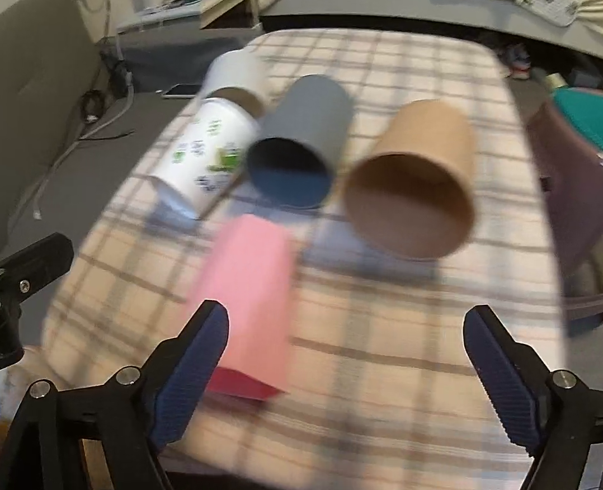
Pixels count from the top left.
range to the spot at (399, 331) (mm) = 200
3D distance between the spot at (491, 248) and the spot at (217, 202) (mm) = 220
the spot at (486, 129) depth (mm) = 298
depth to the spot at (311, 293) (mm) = 225
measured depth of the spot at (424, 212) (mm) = 239
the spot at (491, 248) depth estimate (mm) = 222
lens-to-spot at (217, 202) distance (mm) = 284
